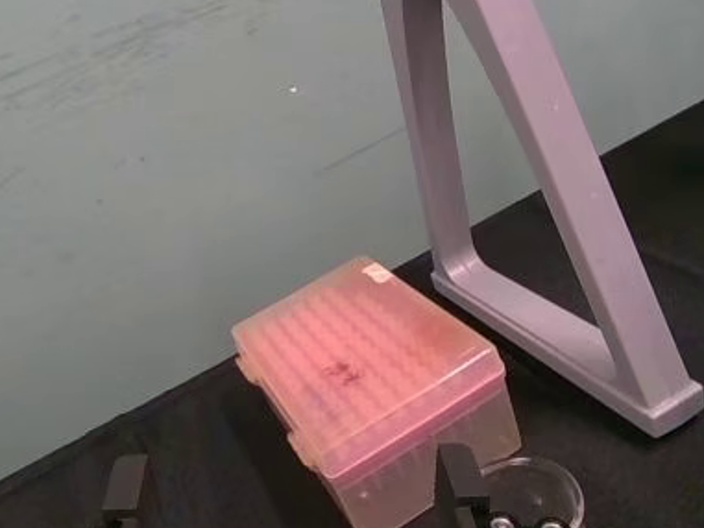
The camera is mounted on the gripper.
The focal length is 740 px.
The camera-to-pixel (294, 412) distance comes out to 292 millimeters.
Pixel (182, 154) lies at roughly 673 millimeters from the camera.
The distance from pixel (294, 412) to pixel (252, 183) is 448 millimeters.
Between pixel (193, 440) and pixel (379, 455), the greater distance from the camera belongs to pixel (193, 440).
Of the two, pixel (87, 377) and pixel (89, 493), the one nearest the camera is pixel (89, 493).
